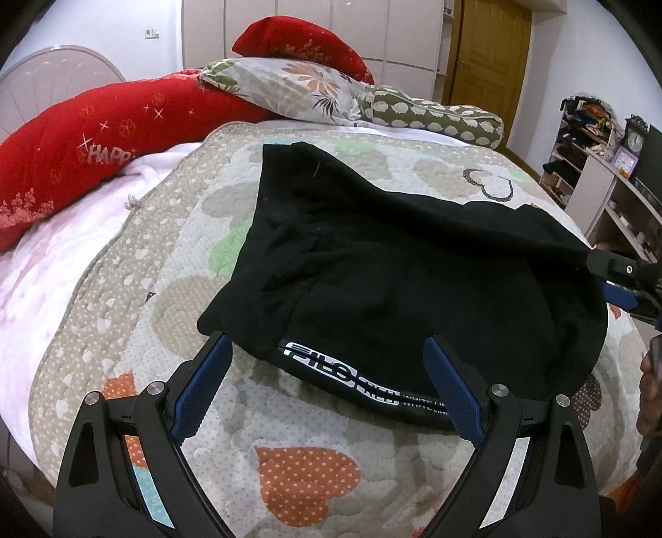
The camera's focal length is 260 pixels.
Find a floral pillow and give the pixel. x=290, y=87
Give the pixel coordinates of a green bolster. x=435, y=114
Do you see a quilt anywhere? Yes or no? Yes
